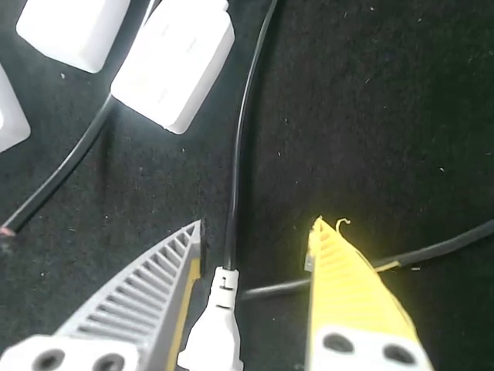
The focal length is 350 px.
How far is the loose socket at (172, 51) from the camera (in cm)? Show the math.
True span ≈ 3.3 cm
Opposite edges: (139, 32), (217, 77)
Apparent span = √((217 - 139)² + (77 - 32)²) = 90 px
Depth = focal length × true span / apparent span = 350 × 3.3 / 90 = 12.8 cm
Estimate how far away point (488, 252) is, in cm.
13.8
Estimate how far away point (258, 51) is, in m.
0.149
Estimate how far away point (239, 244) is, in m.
0.145
